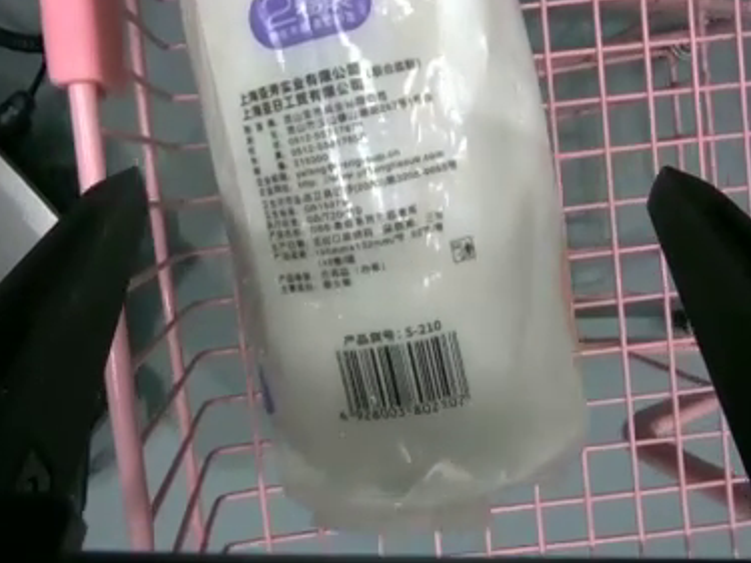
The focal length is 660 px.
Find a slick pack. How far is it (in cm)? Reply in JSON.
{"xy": [387, 315], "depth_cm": 14.3}
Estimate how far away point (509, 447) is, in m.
0.150
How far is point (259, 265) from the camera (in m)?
0.153
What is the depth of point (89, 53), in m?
0.164
